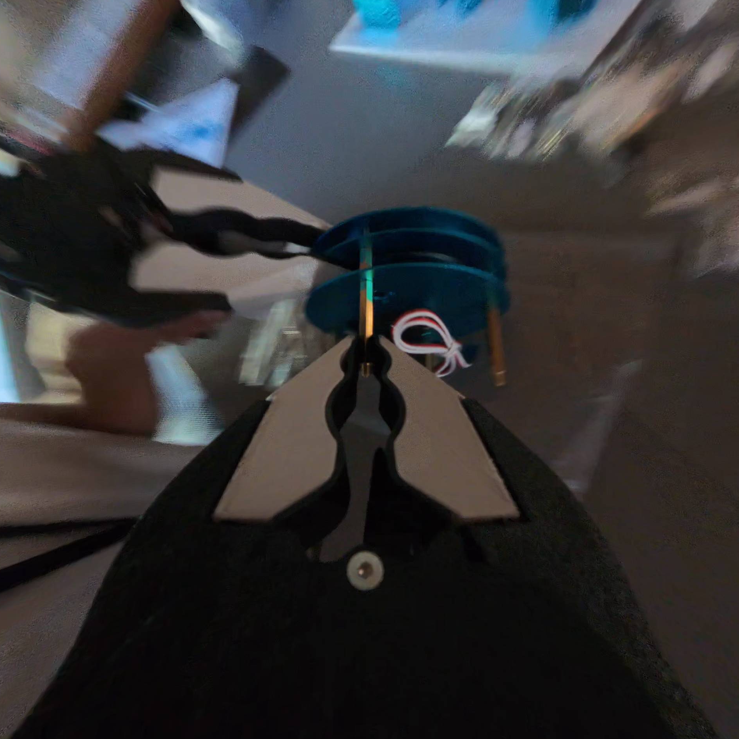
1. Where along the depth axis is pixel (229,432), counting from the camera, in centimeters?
about 8.3 cm
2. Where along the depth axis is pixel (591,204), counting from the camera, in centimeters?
about 22.2 cm
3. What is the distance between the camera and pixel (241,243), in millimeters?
about 182 mm
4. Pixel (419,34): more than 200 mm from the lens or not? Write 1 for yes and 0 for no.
1
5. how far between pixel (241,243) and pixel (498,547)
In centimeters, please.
about 19.0 cm
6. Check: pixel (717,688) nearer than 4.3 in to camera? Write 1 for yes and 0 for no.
0
